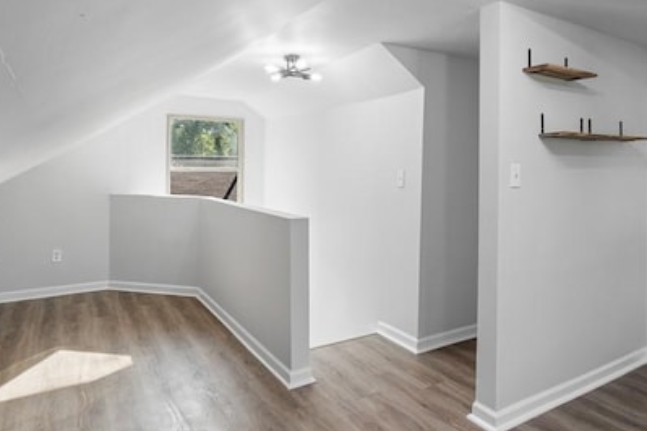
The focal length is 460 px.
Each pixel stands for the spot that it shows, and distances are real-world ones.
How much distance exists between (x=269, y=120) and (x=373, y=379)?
3901 millimetres

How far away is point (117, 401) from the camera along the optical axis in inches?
114

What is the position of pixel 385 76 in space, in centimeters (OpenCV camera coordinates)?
(49, -107, 343)

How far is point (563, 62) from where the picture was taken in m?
2.39

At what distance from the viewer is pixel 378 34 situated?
293cm

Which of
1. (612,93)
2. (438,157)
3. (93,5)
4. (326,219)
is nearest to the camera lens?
(93,5)

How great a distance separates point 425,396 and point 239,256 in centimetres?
182

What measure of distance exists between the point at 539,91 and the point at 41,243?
4.87 m

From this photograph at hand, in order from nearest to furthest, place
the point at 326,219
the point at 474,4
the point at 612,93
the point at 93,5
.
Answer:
the point at 93,5 → the point at 474,4 → the point at 612,93 → the point at 326,219

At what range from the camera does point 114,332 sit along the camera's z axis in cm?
403

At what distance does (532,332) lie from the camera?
2447mm

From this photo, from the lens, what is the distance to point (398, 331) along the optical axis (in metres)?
3.61

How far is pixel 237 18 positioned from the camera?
1598mm

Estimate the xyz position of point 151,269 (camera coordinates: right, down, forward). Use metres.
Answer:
(-1.74, 0.54, 5.17)

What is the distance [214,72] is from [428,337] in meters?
2.89

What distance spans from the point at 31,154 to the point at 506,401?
3.15m

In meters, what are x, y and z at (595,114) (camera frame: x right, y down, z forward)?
(1.68, -0.62, 2.58)

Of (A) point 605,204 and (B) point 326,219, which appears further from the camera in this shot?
(B) point 326,219

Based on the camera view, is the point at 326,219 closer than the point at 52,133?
No

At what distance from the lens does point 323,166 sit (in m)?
4.72

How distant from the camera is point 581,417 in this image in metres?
2.44

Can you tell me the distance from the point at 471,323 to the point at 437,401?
1.11 m

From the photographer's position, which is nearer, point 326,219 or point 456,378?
point 456,378
